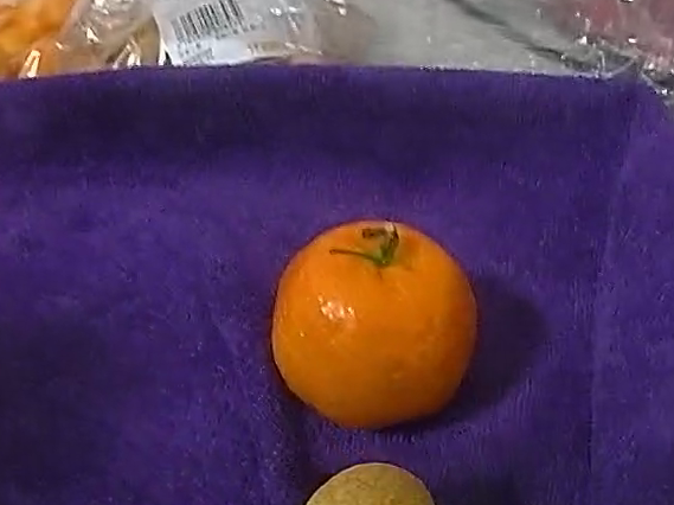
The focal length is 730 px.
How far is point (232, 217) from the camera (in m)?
0.202
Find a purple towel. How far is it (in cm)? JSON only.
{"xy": [21, 423], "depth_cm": 16.3}
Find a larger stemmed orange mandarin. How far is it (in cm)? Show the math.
Position in the image: (377, 317)
Endpoints: (374, 221), (374, 428)
Size in pixels = 428 - 221 = 207 px
Actual size ≈ 4.2 cm
Distance from the camera = focal length × actual size / size in pixels = 730 × 4.2 / 207 = 14.8 cm
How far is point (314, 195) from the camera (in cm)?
20.3
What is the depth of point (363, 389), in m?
0.143
